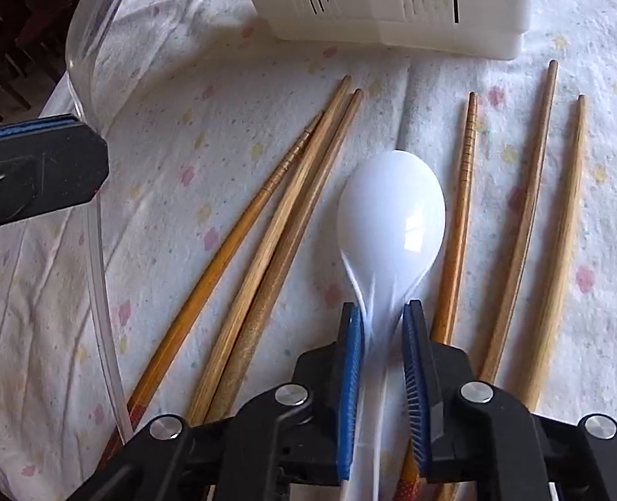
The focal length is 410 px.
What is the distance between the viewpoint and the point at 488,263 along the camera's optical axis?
125 millimetres

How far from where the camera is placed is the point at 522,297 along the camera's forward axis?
0.117 meters

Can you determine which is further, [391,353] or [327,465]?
[391,353]

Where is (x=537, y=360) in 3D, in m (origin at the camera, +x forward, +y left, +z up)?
(0.107, -0.069, -0.036)

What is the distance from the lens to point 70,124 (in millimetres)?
79

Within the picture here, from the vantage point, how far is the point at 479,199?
5.24 inches

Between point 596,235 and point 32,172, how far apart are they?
0.164m

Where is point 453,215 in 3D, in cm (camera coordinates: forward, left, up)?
(13.4, -5.0, 1.2)

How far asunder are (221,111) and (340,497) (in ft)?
0.574

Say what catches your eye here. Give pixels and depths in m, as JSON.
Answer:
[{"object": "white plastic spoon", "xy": [392, 214], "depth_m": 0.124}]

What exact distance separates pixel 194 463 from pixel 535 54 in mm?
194

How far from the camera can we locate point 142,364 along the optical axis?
0.514 feet

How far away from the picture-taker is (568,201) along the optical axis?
11.8 centimetres

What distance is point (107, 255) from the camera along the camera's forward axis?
18.5cm

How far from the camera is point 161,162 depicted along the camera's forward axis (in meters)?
0.194

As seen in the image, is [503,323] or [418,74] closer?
[503,323]

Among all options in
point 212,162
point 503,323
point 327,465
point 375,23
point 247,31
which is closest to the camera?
point 327,465

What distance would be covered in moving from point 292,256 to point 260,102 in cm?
8.2
